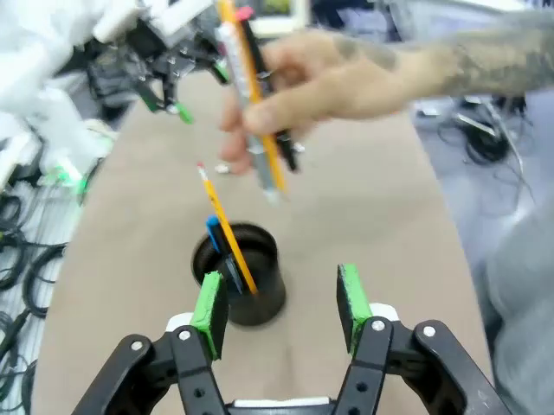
I'm trying to tell which is farther from the camera, point [198, 64] or point [449, 129].
Options: point [198, 64] | point [449, 129]
Answer: point [449, 129]
Point [106, 87]: how much farther than point [396, 214]?
Options: 378 cm | 206 cm
Answer: 206 cm
How far is point [198, 64] from point [392, 282]?
Options: 12 cm | 41 cm | 23 cm | 7 cm
Answer: 41 cm
Is point [392, 282] located more distant from the camera compared to point [276, 288]?
Options: No | Yes
Answer: Yes
